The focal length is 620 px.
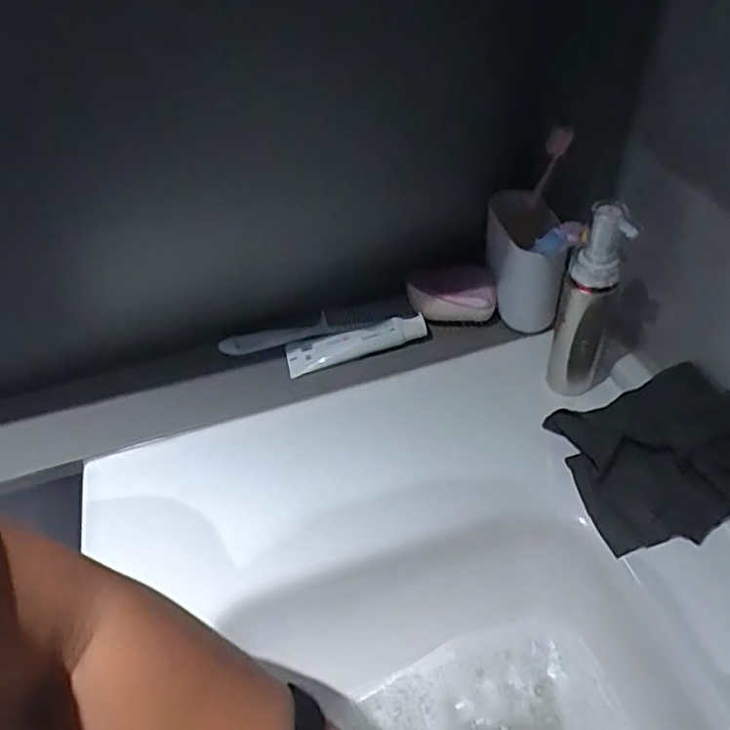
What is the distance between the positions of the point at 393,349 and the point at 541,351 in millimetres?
141

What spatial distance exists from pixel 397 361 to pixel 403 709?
29.4 cm

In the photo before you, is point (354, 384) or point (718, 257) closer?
point (718, 257)

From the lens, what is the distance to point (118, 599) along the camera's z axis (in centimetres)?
27.7

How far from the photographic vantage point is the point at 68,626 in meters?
0.252

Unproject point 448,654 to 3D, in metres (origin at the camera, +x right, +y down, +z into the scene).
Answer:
(0.066, 0.230, 0.497)

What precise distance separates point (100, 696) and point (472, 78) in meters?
0.393

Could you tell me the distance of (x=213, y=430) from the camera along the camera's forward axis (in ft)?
1.867

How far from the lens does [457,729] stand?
1.540 feet

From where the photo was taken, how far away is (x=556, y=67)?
444 millimetres

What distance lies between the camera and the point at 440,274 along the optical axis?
63.2cm

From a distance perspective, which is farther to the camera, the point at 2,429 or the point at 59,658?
the point at 2,429

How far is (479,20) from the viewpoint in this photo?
353 millimetres

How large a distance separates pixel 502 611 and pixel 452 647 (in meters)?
0.049

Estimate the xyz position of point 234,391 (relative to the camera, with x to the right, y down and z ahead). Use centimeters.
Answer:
(-12.4, 2.6, 59.4)

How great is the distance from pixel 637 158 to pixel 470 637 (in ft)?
1.335

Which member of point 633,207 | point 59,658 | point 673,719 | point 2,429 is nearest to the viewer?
point 59,658

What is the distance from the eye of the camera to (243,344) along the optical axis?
62.2 cm

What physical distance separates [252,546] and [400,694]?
0.534 feet

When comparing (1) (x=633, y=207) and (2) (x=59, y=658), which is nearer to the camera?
(2) (x=59, y=658)

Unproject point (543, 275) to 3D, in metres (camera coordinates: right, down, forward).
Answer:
(0.165, -0.083, 0.577)

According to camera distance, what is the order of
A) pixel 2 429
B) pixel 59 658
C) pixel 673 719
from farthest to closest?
1. pixel 2 429
2. pixel 673 719
3. pixel 59 658

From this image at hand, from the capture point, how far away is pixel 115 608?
272 mm
